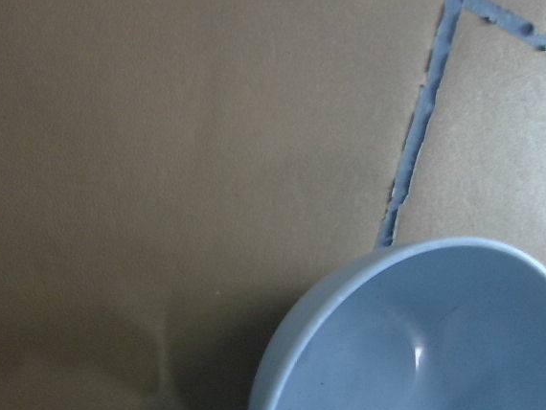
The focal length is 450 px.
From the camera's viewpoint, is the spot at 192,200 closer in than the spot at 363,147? yep
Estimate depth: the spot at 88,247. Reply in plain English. 185 millimeters from the camera.
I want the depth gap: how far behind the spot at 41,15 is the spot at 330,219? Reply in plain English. I'd say 49 millimeters.
